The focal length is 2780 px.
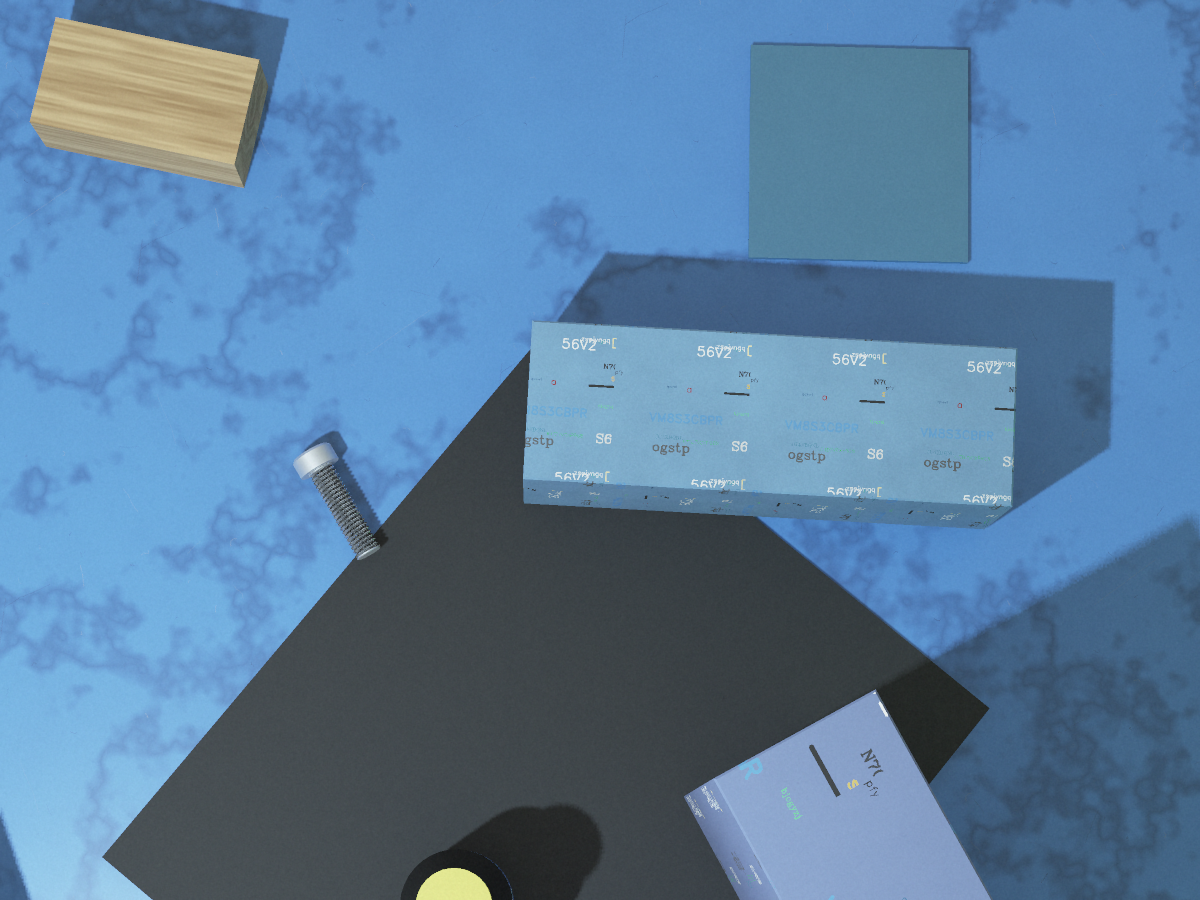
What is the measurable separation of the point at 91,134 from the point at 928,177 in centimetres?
37.0

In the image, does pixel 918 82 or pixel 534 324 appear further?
pixel 918 82

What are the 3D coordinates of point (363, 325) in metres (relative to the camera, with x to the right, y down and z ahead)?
(-0.105, -0.055, 1.234)

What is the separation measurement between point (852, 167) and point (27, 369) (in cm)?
37.8

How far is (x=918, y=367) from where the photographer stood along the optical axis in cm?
115.8

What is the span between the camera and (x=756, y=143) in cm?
124.8

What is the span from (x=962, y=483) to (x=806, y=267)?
5.69 inches

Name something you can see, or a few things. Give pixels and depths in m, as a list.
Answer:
- block (149, 102): 1.205 m
- tile (858, 154): 1.248 m

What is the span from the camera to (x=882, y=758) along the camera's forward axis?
1.001 metres

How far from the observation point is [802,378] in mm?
1156

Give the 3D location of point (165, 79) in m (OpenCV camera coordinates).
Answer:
(-0.189, -0.161, 1.207)

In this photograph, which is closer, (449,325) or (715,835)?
(715,835)

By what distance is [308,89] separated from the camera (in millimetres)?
1250

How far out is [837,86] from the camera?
4.109 ft

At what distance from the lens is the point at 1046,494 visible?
4.032 ft

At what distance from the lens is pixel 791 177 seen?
1.246m

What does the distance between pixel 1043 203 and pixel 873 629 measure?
208 millimetres

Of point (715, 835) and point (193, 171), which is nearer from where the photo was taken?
point (715, 835)
